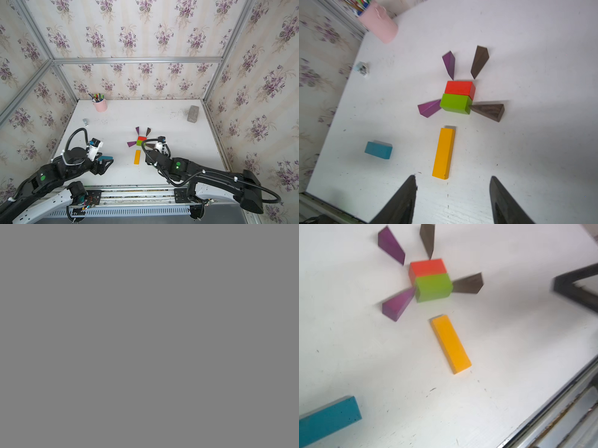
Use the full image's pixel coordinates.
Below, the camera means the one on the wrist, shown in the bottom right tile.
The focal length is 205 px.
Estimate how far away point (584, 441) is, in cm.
34.3
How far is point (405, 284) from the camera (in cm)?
36.2
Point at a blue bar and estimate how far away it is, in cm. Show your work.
Position in the image: (317, 426)
Edges: (310, 412), (323, 437)
Apparent size = √((323 − 310)² + (437 − 412)²) = 28 px
Real size ≈ 3.3 cm
Distance from the camera = focal length × real size / apparent size = 205 × 3.3 / 28 = 24.2 cm
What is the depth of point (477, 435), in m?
0.302
